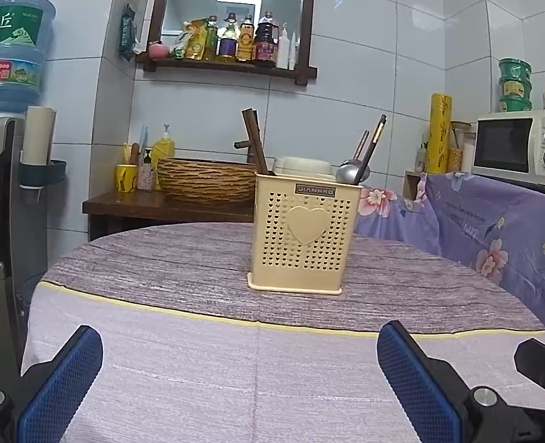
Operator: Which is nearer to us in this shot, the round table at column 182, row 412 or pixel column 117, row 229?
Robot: The round table at column 182, row 412
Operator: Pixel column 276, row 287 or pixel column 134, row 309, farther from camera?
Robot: Pixel column 276, row 287
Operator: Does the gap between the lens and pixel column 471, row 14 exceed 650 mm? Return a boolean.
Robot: True
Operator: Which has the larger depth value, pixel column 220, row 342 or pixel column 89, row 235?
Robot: Pixel column 89, row 235
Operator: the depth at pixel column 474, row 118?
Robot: 1282 mm
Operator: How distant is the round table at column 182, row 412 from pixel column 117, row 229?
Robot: 904 mm
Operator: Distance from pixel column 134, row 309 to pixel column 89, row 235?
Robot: 828 mm
